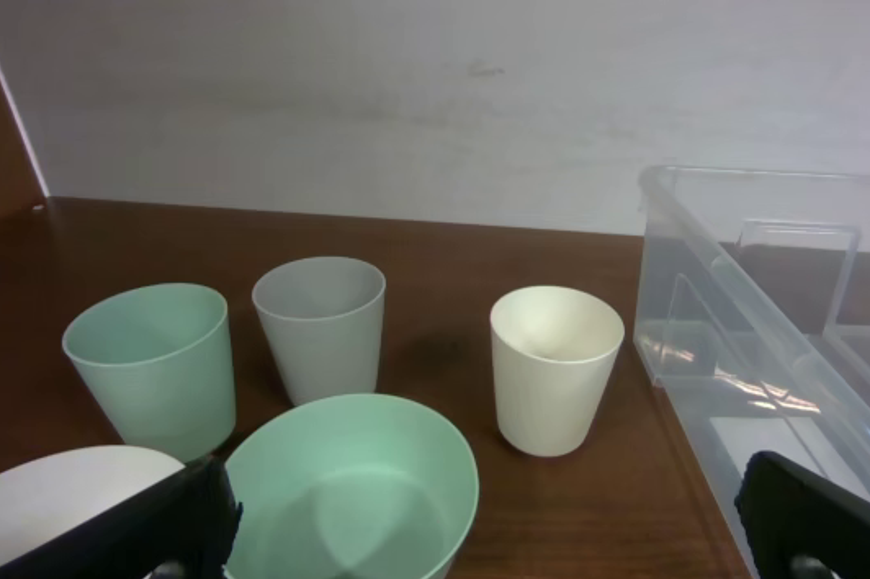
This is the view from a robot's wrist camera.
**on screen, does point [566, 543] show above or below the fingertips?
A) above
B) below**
B)

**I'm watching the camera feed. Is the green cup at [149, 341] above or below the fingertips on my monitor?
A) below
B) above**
B)

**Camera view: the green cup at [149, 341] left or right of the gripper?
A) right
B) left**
B)

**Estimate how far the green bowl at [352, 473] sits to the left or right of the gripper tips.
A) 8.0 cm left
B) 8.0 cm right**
A)

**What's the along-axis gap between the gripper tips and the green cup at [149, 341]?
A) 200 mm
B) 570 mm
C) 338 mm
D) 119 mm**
A)

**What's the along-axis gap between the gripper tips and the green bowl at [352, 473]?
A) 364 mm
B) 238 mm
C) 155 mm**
C)

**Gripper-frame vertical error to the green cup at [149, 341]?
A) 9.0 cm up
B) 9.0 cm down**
B)

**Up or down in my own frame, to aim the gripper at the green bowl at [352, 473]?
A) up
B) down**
B)

